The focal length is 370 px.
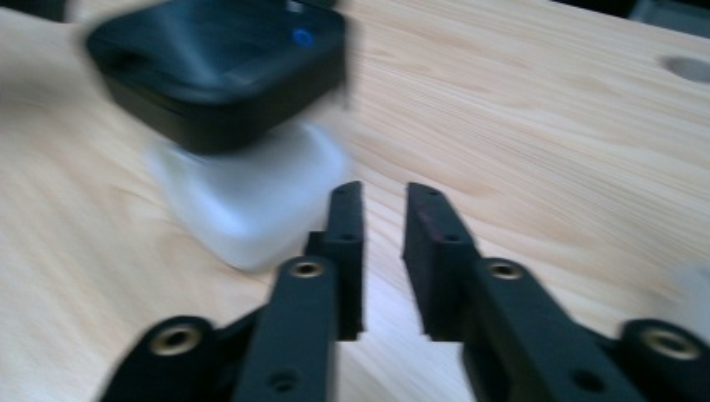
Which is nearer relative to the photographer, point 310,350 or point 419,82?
point 310,350

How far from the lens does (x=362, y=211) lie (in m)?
0.09

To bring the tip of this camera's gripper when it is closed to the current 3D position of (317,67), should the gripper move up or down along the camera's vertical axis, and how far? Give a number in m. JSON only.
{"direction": "up", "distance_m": 0.051}

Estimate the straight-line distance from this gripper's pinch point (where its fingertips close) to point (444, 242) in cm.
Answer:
3.9

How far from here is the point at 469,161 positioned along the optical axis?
8.29 inches

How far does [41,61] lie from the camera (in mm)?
276

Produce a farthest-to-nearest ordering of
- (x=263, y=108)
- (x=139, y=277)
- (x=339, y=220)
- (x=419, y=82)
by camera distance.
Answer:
(x=419, y=82) → (x=139, y=277) → (x=263, y=108) → (x=339, y=220)

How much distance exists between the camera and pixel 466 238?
7.6 centimetres

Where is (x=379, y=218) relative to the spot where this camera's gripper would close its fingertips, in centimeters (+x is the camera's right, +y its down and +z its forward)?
(0.3, 0.2, 6.7)

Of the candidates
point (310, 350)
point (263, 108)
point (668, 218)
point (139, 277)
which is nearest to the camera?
point (310, 350)

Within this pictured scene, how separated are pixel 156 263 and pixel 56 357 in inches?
1.78

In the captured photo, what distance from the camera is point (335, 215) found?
8.7cm

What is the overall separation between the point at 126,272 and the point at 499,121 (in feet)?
0.74

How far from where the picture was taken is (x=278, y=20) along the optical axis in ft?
0.44

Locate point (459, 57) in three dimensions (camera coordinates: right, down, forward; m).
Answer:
(0.087, -0.119, 0.301)

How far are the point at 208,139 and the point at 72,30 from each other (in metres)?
0.31

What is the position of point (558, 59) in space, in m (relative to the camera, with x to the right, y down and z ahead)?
(0.172, -0.119, 0.305)

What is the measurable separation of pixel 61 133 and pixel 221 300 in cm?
16.3

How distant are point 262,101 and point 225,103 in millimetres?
10

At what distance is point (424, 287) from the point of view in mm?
81

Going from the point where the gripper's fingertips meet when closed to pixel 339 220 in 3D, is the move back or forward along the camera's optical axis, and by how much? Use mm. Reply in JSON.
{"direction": "back", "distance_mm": 27}

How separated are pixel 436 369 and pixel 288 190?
0.09m

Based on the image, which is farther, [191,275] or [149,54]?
[191,275]

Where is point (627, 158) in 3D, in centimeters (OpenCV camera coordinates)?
(16.4, -2.6, 21.8)

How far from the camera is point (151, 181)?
19.1 centimetres

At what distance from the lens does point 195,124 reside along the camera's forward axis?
0.11 m
